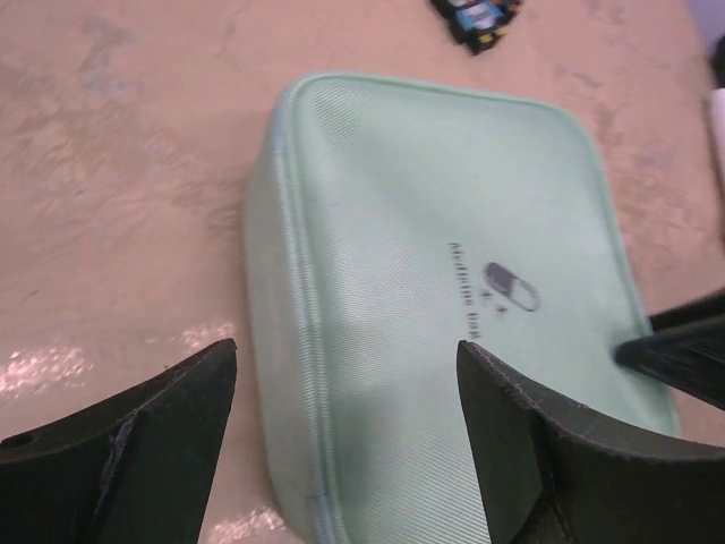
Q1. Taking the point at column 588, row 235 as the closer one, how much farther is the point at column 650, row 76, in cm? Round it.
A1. 26 cm

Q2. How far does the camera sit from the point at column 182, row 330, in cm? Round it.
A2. 25 cm

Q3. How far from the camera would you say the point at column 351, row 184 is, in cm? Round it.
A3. 22 cm

